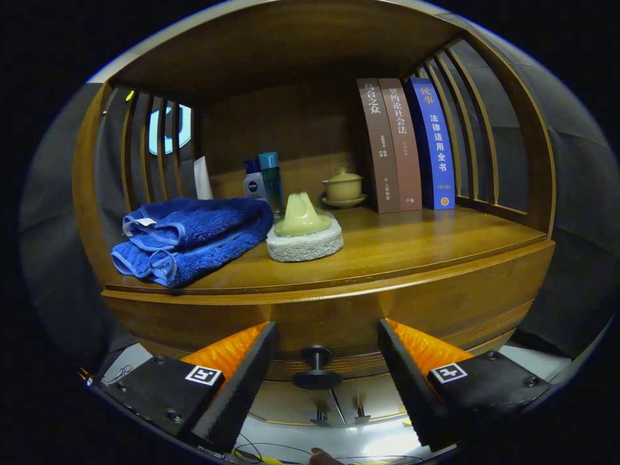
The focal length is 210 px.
in the picture how much farther away the white sponge located at (305, 246) is than the curved wooden drawer located at (336, 317)
Measure in centimetres. Just the number.

5.0

So how far is the spot at pixel (348, 205) from the curved wooden drawer located at (336, 317)? Measure in centimetres. Just the number.

28.2

Which object has the greater depth, the lidded cup located at (342, 186) or the folded blue towel located at (190, 238)?

lidded cup

Give the depth of the spot at pixel (265, 267) relative to the camera. Measure in centimetres. Just the number.

17.9

Check whether the distance from the camera to the spot at pixel (340, 265) is below 30 cm.

Yes.

Depth reading at the spot at pixel (352, 139)? Measure in centimetres. Just the number.

42.3

